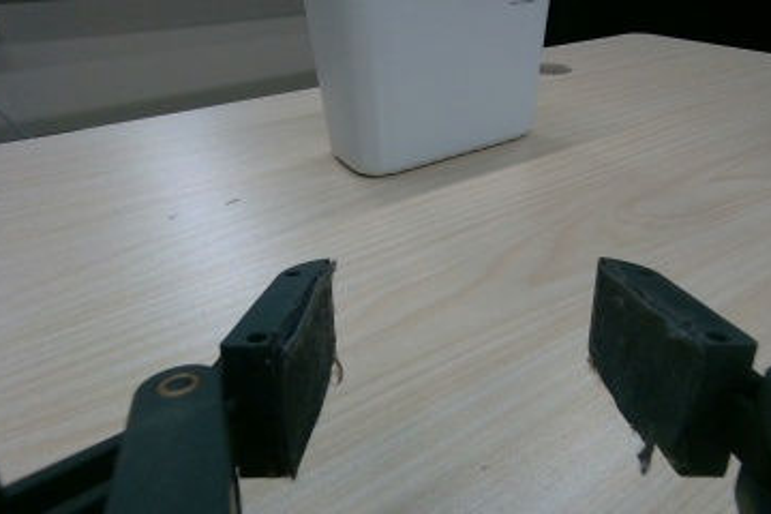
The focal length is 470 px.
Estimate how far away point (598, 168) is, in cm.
29.8
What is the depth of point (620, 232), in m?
0.235
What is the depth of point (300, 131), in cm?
36.5
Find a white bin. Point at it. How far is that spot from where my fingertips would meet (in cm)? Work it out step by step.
Where the fingertips would meet: at (465, 288), depth ≈ 11.4 cm
White bin: at (427, 63), depth ≈ 26.1 cm
Ahead = object depth − fingertip depth = 26.1 − 11.4 = 14.7 cm
Right of the fingertips ≈ -0.9 cm
Down from the fingertips ≈ -11.7 cm
Straight-line distance = √(ahead² + right² + down²) = √(14.7² + (-0.9)² + (-11.7)²) = 18.8 cm
